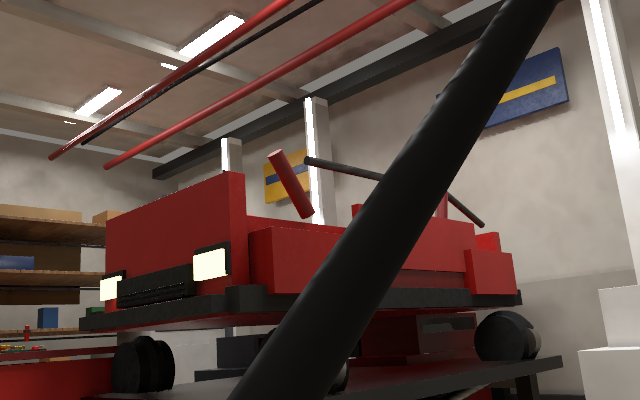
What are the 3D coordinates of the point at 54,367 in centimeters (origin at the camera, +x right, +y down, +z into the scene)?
(-187.0, 118.0, 405.5)

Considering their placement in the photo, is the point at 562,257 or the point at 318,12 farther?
the point at 318,12

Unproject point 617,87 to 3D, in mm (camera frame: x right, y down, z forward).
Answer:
(2461, -931, 4761)

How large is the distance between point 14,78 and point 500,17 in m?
7.790

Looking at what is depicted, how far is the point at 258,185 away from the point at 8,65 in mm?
3802

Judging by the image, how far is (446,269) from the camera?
14.440 ft

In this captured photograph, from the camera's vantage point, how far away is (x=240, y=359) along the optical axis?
649.6 centimetres

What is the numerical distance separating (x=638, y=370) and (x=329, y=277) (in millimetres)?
3201

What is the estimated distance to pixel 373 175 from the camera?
4.065 metres

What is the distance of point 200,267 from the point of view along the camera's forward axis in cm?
321.5

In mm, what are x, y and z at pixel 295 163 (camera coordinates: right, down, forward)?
(-356, -530, 8354)

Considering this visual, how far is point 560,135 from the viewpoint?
229.18 inches

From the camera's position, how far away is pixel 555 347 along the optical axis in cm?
556.0

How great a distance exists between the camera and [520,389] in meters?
4.673

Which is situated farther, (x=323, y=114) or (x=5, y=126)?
(x=5, y=126)

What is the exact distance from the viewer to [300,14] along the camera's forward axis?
634.1 cm

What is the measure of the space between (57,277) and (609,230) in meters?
6.123

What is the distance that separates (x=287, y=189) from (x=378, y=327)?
255.2cm

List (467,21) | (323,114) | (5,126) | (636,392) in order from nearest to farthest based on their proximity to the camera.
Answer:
1. (636,392)
2. (467,21)
3. (323,114)
4. (5,126)

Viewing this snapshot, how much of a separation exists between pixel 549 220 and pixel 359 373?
2.688 m

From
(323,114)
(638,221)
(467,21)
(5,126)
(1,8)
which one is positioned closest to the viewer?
(638,221)

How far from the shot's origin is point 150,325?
11.436 feet

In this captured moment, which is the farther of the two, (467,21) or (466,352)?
(467,21)
